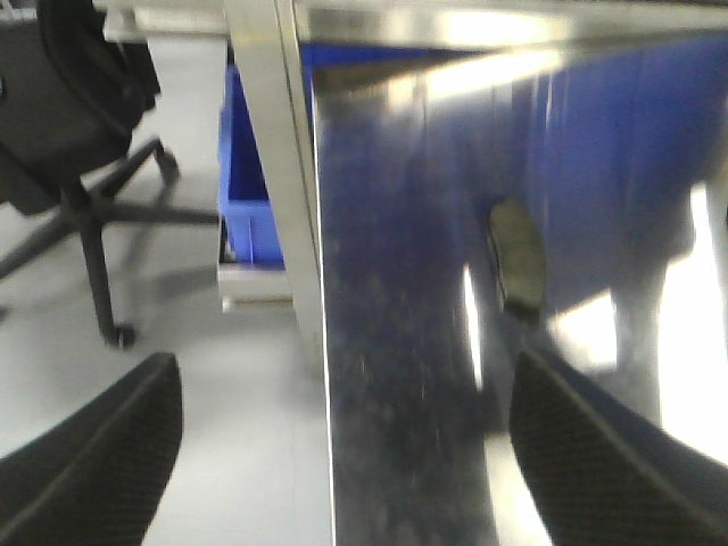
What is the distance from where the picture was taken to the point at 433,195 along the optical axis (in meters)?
0.487

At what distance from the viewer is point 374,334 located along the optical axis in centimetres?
40.3

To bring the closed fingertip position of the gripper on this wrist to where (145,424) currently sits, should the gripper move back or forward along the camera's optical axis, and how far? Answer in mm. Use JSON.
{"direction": "back", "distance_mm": 30}

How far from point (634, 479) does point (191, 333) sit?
1326 millimetres

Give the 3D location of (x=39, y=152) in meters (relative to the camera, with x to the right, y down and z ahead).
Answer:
(-0.556, -0.170, 1.022)

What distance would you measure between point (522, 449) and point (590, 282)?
354mm

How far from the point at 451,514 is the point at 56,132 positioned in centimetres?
96.1

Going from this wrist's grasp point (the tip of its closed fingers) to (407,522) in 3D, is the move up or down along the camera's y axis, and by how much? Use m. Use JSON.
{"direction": "down", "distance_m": 0.127}

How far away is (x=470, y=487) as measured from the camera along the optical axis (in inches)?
13.16

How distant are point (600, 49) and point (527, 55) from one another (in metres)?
0.078

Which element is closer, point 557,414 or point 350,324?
point 557,414

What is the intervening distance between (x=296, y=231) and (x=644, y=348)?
0.493 meters

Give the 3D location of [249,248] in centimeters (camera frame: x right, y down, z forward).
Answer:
(-17.3, 0.2, 98.0)

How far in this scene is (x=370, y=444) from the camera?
0.354 meters

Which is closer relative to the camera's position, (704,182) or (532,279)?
(532,279)

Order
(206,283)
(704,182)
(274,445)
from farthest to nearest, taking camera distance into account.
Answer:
(206,283)
(274,445)
(704,182)

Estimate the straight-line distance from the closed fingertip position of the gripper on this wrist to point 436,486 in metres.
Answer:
0.248

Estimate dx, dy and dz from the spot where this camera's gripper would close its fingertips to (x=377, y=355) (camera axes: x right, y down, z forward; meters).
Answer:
(0.019, 0.045, 0.271)

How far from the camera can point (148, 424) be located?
92 mm

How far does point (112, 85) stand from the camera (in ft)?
3.395

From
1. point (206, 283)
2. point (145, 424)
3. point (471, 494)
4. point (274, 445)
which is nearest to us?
point (145, 424)

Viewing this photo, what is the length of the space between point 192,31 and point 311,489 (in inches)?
34.23

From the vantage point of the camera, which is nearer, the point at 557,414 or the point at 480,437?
the point at 557,414

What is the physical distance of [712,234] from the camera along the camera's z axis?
0.448 meters

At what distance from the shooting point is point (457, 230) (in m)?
0.460

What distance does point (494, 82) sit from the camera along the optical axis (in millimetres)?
581

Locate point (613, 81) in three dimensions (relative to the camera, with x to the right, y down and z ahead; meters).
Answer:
(0.269, -0.169, 0.576)
